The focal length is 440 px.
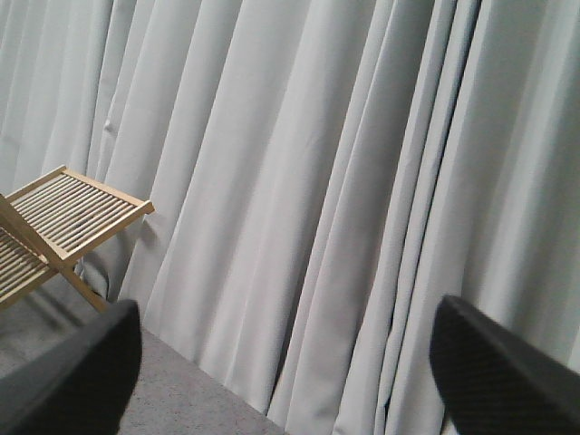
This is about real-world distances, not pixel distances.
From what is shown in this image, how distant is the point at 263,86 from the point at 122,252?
0.530 meters

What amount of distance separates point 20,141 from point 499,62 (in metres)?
1.435

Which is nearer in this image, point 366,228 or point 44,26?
point 366,228

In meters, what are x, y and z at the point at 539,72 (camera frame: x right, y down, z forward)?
(0.320, -0.176, 0.582)

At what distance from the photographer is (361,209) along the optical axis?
0.691m

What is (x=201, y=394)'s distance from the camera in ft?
2.516

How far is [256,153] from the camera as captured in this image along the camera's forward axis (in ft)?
2.843

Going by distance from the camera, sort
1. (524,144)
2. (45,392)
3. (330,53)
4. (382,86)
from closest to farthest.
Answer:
(45,392) < (524,144) < (382,86) < (330,53)

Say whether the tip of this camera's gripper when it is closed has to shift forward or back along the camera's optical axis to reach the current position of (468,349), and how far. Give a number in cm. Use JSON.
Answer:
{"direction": "back", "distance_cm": 2.1}

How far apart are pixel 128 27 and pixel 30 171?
0.569 metres

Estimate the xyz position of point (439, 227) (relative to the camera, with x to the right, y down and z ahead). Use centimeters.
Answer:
(19.5, 2.6, 59.3)

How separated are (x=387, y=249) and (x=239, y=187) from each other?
354 millimetres

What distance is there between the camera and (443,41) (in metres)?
0.626

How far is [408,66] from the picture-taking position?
2.214ft

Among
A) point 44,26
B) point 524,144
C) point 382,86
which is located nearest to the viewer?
point 524,144

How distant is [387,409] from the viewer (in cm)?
62.1

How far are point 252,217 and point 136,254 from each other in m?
0.321

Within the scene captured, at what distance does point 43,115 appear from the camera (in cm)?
138.1

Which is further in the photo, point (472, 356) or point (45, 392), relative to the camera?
point (472, 356)

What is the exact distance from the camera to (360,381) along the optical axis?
64.6 cm

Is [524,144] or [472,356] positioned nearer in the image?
[472,356]

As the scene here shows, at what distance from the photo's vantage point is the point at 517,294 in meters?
0.541

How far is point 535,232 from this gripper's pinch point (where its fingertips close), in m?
0.516

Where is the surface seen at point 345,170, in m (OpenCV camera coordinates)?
(0.082, -0.058, 0.694)

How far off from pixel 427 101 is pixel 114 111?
84.8cm

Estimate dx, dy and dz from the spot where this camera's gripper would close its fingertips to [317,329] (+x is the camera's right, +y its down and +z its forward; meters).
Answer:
(0.037, 0.159, 0.579)

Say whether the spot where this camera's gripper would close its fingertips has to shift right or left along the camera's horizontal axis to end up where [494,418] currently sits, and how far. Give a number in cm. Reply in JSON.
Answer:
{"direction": "right", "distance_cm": 3.8}
